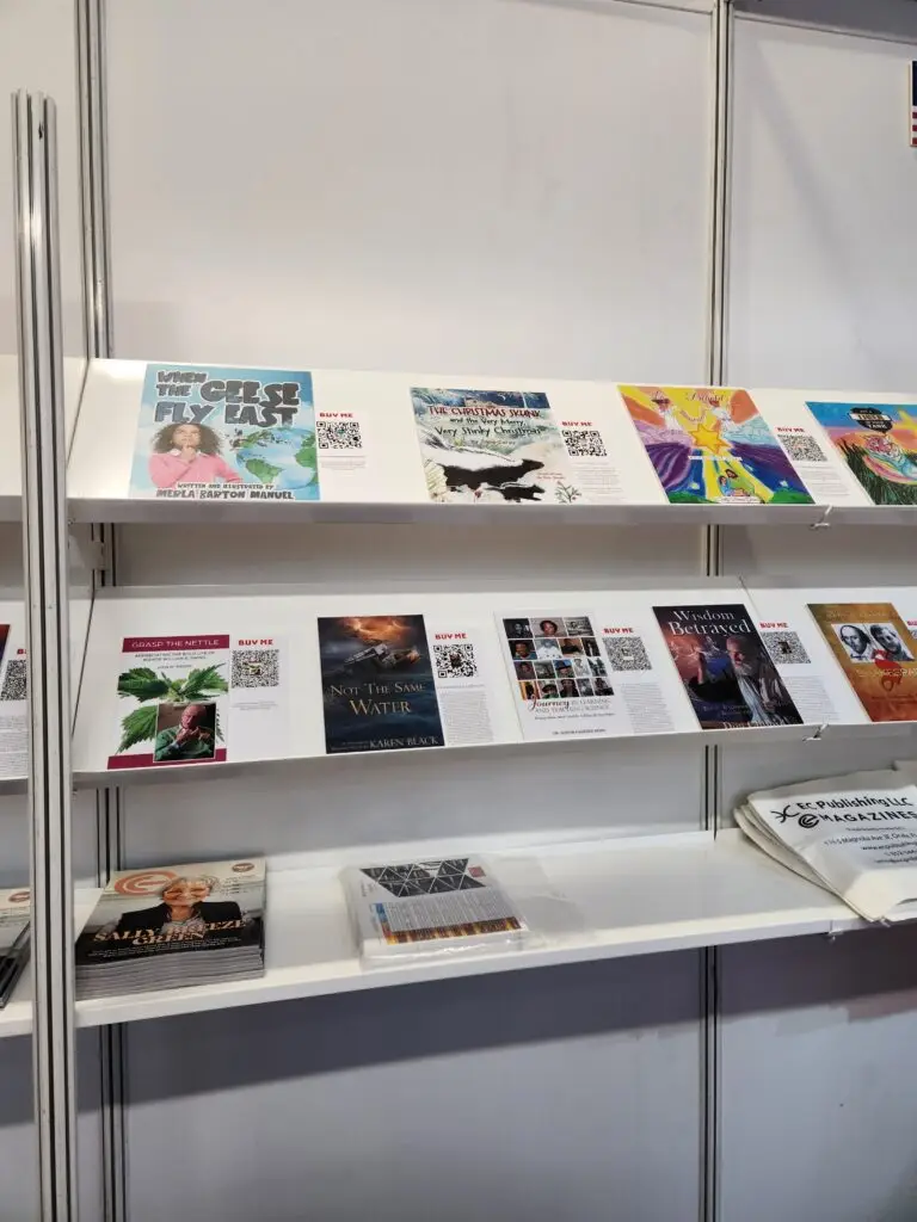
Prompt: Give me the depth of the colorful illustrated book cover at (713, 448).
Response: 4.2 ft

